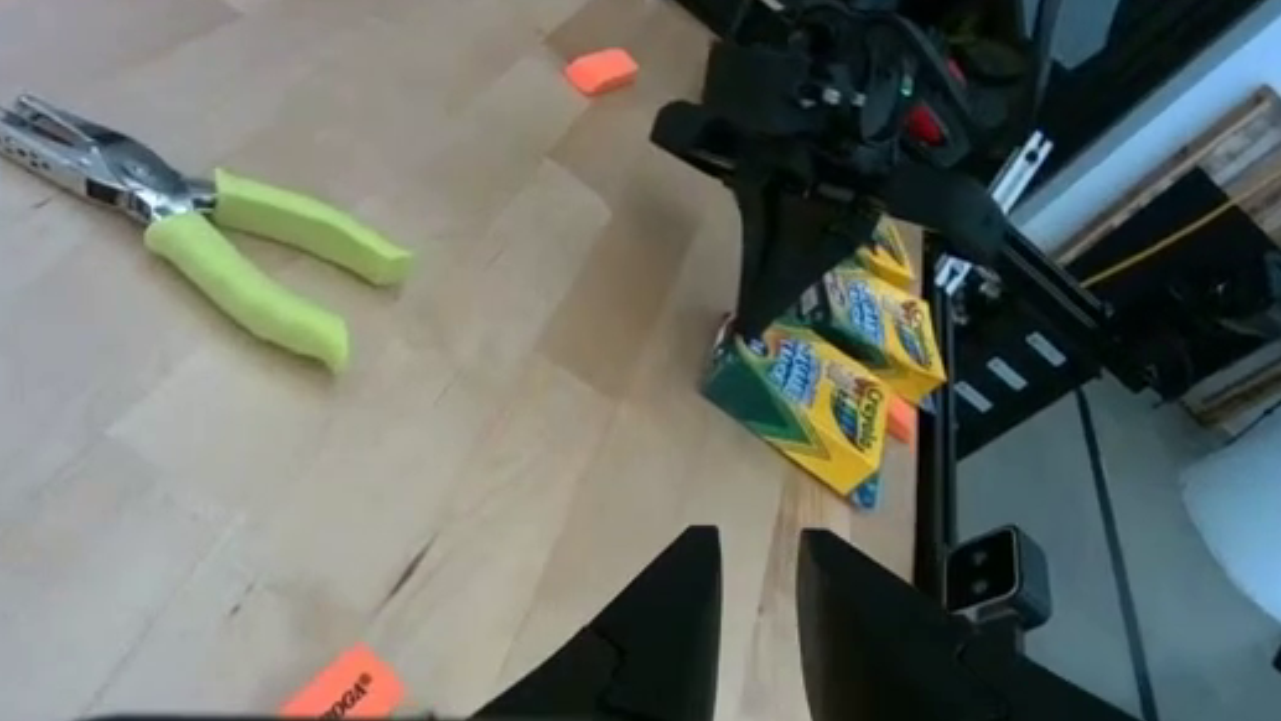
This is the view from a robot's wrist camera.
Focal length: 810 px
Q: Roughly how long would you say the Crayola crayon box at <801, 392> is?
A) 7.1cm
B) 16.2cm
C) 10.7cm
A: C
Q: In terms of distance to the camera, which is greater: the pliers or the Crayola crayon box at <801, 392>?
A) the pliers
B) the Crayola crayon box
A: B
